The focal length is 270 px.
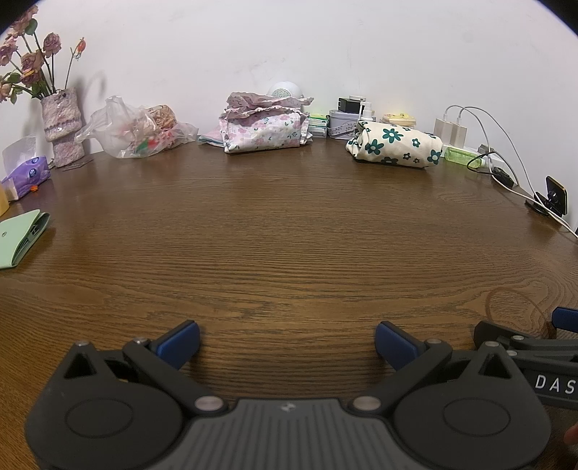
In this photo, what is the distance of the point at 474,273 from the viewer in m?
0.20

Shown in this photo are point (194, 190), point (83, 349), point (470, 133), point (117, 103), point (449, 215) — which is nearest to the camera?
point (83, 349)

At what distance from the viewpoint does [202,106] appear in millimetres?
574

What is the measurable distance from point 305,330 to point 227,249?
0.335ft

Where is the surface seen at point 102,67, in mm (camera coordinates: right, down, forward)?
(-537, -556, 475)

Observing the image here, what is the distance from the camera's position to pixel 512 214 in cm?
30.5

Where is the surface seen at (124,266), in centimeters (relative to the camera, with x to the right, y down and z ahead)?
(-14.2, 0.5, 20.1)

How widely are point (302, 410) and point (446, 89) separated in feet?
2.48

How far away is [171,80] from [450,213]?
2.255 ft

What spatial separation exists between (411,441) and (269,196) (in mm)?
284

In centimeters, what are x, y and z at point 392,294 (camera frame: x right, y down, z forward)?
(7.3, 2.4, 17.9)

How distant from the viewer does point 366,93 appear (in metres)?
0.54

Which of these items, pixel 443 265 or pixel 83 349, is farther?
pixel 443 265

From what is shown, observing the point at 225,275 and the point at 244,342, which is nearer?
the point at 244,342

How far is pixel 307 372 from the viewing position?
0.14m

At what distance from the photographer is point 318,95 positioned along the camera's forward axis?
552 millimetres

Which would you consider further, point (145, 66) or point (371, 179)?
point (145, 66)

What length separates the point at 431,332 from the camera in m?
0.15

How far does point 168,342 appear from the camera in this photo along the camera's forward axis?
4.04 inches

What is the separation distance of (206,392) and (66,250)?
0.901ft

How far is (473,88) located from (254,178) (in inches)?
25.50

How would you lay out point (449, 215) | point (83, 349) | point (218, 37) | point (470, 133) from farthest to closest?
1. point (470, 133)
2. point (218, 37)
3. point (449, 215)
4. point (83, 349)

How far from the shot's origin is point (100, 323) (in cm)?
15.2
